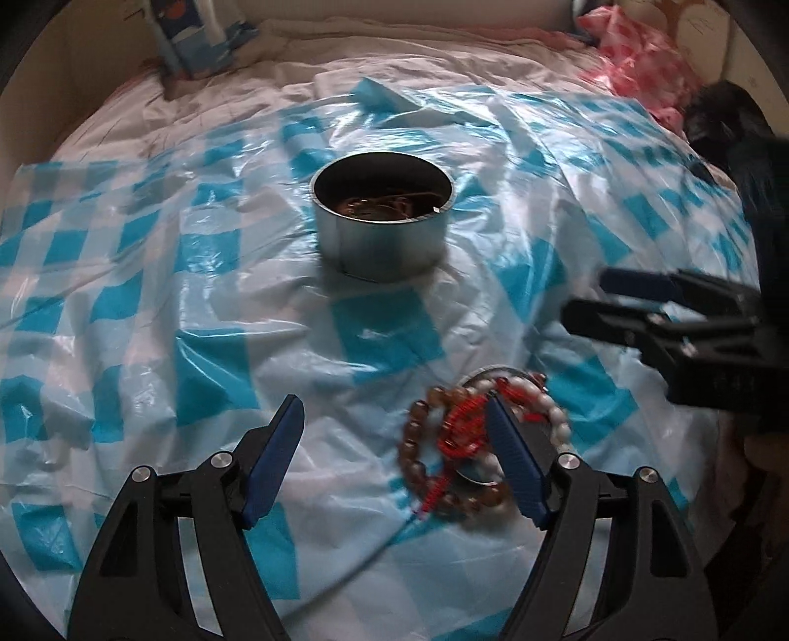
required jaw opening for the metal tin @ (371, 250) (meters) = 0.08
